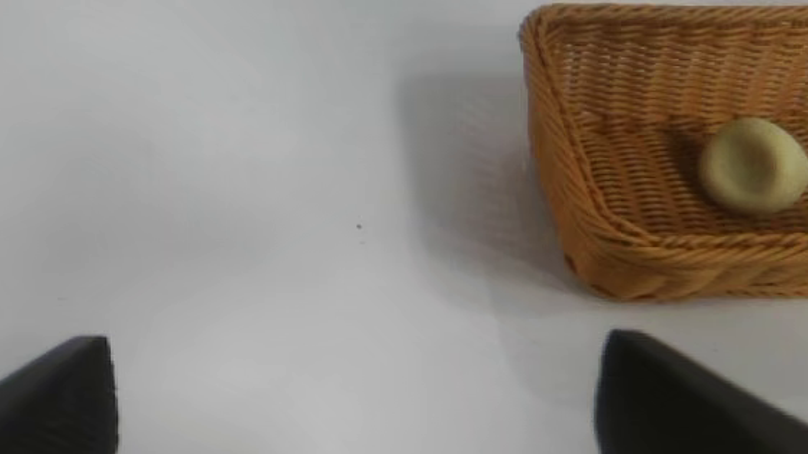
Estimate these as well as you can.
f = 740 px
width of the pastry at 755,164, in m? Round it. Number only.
0.06
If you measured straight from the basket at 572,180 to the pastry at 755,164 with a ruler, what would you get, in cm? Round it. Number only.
15
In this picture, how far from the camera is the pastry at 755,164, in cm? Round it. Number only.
45
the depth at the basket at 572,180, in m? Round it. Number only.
0.37
